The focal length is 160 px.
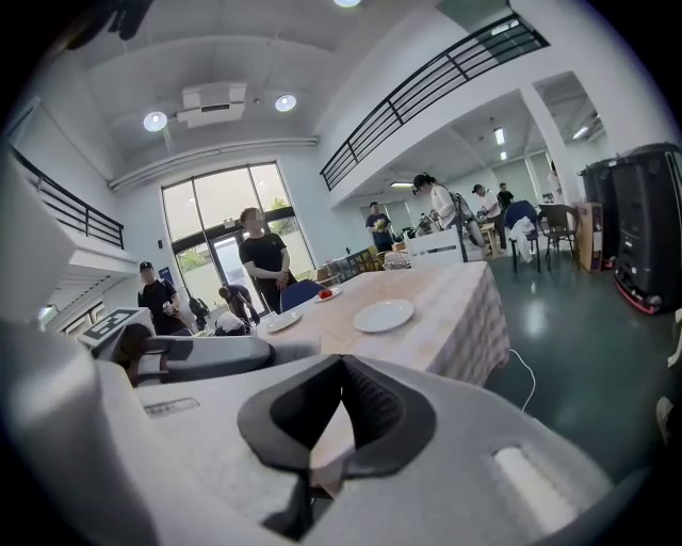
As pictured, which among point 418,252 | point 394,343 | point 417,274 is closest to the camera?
point 394,343

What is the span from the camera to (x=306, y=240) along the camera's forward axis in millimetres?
4195

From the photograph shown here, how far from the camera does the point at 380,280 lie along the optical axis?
0.699 meters

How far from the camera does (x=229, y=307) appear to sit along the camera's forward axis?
299.6cm

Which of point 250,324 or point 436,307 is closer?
point 436,307

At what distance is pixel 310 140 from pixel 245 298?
187.56 inches

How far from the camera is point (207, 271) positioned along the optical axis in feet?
10.496

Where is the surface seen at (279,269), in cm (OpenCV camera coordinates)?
(-60.5, -3.7, 148.8)

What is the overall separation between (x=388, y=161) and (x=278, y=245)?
289.9 cm

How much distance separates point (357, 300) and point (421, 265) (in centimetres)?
68.7

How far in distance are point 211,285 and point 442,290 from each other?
443.2 centimetres

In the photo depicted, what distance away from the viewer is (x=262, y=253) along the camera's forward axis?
140.0 cm

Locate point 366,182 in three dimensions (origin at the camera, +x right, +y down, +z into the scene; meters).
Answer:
(0.590, -2.285, 3.747)

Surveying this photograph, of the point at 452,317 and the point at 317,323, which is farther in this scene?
the point at 317,323

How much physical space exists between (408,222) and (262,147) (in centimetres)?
519.9

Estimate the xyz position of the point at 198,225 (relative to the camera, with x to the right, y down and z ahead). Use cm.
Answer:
(-353.7, -117.1, 309.9)

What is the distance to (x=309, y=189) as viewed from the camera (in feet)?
13.950

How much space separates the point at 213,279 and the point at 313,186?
3.669 m

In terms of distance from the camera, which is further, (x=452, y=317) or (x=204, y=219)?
(x=204, y=219)

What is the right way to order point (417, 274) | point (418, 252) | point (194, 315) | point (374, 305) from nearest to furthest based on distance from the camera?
point (374, 305)
point (417, 274)
point (418, 252)
point (194, 315)

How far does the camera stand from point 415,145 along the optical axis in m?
2.391

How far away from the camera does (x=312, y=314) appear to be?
58.5 centimetres

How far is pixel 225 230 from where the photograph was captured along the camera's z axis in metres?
3.452
